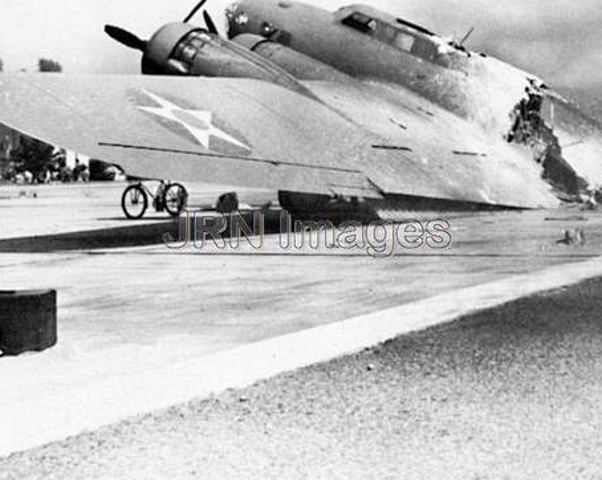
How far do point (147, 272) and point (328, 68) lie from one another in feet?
42.1

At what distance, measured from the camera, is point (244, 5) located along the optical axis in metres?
27.3

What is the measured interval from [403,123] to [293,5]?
6.55 metres

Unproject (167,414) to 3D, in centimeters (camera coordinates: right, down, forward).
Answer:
(-78, 103, 581)

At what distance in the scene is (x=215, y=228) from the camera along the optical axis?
22593 millimetres

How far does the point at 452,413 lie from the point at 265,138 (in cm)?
1278

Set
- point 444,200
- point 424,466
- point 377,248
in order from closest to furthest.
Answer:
1. point 424,466
2. point 377,248
3. point 444,200

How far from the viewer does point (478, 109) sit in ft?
80.9

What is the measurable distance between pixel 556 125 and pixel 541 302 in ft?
52.8

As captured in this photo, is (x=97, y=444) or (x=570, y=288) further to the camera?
(x=570, y=288)

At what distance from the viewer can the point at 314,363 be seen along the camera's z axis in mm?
7219

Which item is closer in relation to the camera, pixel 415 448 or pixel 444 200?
pixel 415 448

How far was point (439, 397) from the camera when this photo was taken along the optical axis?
608 centimetres

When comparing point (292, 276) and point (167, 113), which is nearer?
point (292, 276)

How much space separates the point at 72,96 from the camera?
1642cm

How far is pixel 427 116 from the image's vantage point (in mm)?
23746

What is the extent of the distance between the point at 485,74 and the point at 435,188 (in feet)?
22.4

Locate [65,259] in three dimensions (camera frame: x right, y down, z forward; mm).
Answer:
(-3700, 302, 15526)

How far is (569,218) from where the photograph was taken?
76.9 ft

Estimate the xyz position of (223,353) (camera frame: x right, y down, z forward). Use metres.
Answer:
(-0.60, 0.88, 7.68)

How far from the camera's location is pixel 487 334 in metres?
8.25

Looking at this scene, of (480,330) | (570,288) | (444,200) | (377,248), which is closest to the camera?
(480,330)

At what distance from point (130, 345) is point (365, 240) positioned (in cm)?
1057
